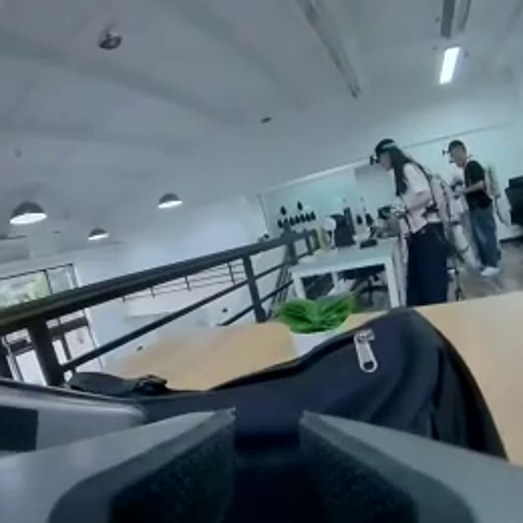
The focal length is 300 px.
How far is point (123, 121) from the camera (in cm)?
424.2
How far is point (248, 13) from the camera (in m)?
2.765
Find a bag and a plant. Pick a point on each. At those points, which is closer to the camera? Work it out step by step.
Bag: pixel (393, 373), depth ≈ 18.0 cm
Plant: pixel (326, 312), depth ≈ 50.6 cm
Depths: 18.0 < 50.6
Closer: bag
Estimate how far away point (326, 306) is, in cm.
51.4
